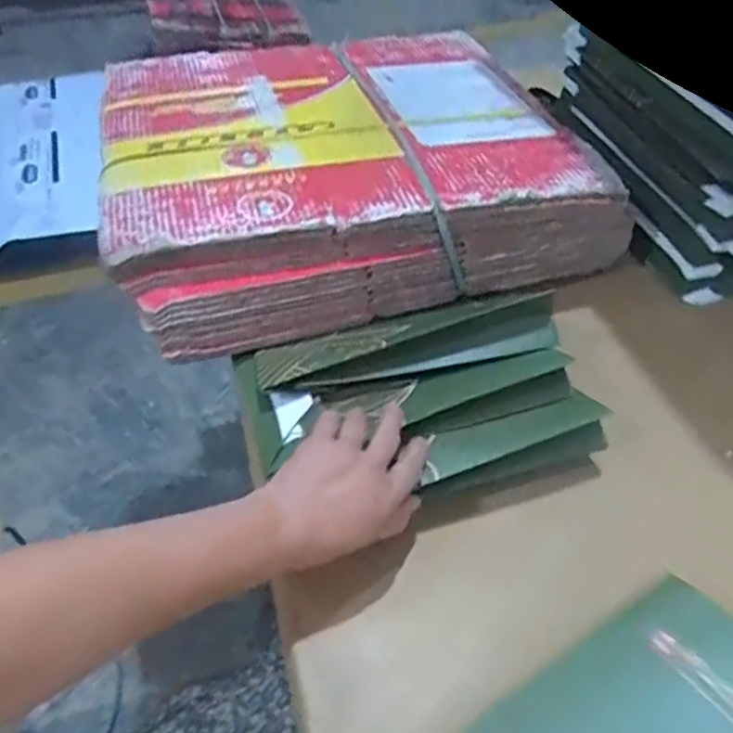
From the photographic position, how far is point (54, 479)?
1.436 m

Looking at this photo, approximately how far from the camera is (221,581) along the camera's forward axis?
40.1 cm

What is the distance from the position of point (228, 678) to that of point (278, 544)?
821mm

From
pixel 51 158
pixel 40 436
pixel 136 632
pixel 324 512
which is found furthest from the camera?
pixel 51 158

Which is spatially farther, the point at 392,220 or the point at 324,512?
the point at 392,220

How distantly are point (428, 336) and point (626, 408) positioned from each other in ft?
0.642

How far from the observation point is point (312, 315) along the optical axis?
63.2 cm

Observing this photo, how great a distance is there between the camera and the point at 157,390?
1.508 metres

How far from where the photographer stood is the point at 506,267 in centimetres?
67.8

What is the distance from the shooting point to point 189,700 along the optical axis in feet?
3.574

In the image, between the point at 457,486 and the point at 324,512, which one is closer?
the point at 324,512

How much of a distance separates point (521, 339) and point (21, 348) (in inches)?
57.50

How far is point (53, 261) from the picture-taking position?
1.752 metres

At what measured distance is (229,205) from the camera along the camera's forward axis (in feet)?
2.015

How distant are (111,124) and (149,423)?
2.936ft

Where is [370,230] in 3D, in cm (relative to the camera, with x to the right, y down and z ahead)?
(0.4, -12.3, 61.2)

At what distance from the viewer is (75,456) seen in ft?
4.831

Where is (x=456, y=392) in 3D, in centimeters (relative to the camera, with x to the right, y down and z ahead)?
(7.4, 2.2, 55.6)

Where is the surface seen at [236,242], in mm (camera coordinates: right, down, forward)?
(-114, -108, 589)

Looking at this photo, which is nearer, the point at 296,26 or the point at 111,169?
the point at 111,169

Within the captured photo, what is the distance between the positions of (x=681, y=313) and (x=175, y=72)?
2.136ft

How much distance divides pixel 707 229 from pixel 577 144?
156mm

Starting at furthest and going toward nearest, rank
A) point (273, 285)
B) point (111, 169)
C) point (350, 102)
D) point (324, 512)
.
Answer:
point (350, 102) > point (111, 169) > point (273, 285) > point (324, 512)
